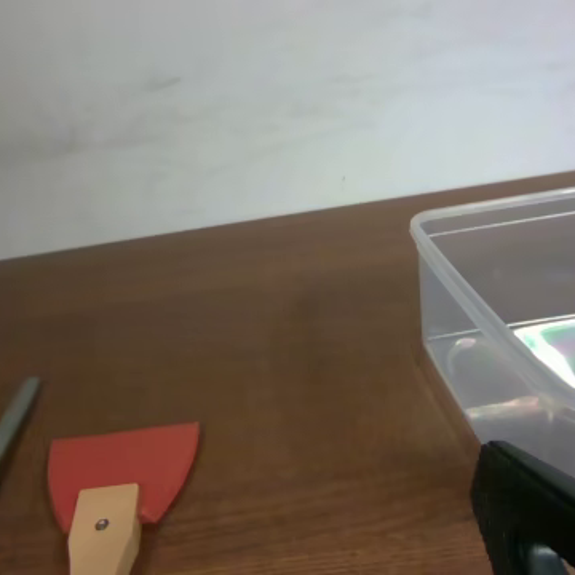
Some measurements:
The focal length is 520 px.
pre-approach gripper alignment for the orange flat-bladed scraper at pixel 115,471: Left 2.7 inches / down 6.4 inches.
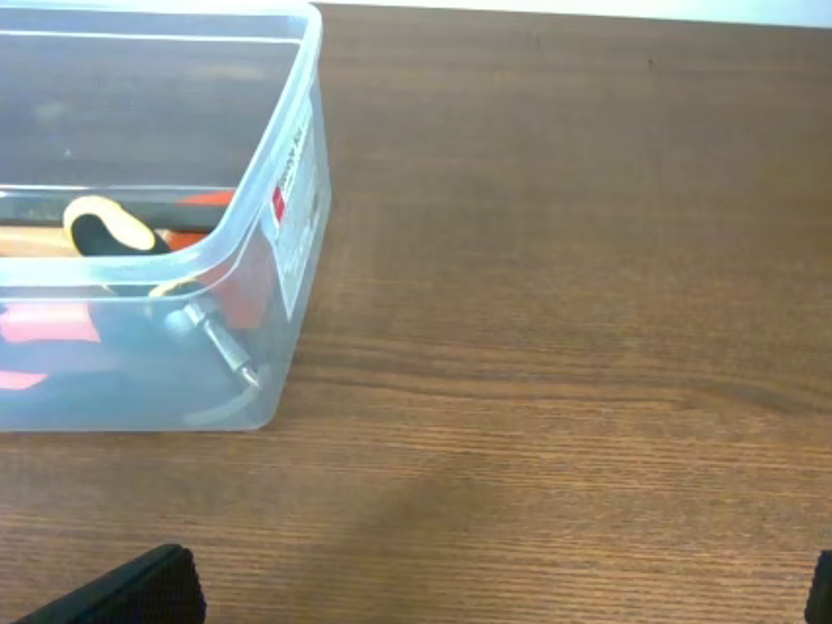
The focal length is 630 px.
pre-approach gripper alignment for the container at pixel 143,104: Left 7.1 inches / up 2.1 inches.
